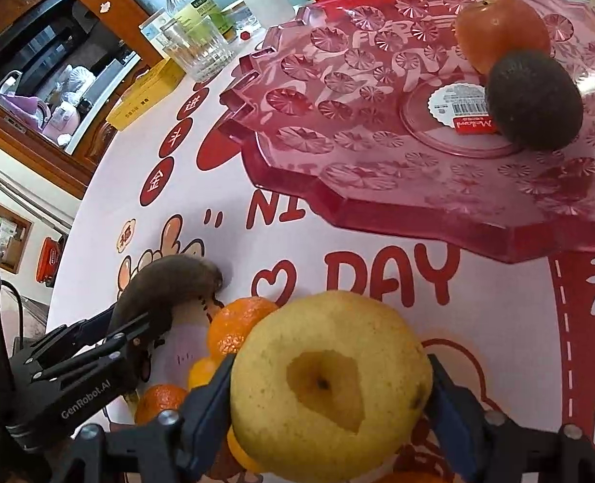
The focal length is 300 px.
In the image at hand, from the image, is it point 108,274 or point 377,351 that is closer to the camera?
point 377,351

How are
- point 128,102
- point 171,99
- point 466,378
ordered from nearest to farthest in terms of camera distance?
1. point 466,378
2. point 171,99
3. point 128,102

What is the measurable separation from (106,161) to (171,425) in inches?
22.19

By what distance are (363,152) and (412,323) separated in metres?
0.09

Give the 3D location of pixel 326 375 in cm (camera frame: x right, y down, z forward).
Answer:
(0.8, 3.8, 7.8)

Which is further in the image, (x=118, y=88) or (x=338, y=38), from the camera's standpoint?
(x=118, y=88)

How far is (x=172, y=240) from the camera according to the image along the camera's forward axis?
234 millimetres

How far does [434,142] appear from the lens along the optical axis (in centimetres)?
15.7

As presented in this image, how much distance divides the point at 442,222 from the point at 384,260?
0.251ft

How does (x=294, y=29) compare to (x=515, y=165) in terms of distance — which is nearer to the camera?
(x=515, y=165)

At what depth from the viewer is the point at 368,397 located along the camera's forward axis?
0.233 feet

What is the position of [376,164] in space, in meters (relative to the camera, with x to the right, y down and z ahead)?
(0.035, -0.036, 0.130)

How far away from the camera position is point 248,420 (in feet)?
0.24

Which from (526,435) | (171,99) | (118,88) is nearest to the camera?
(526,435)

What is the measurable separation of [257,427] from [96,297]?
0.987 feet

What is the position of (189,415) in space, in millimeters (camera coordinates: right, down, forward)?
(-33, 49, 71)

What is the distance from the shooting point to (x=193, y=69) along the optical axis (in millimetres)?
372

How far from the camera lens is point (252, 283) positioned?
0.17 metres

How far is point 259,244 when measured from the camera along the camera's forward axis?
18.5 cm

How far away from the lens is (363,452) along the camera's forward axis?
0.07 metres

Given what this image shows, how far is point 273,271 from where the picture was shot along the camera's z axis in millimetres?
171

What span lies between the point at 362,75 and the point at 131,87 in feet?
1.74

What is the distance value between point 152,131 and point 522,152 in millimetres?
449
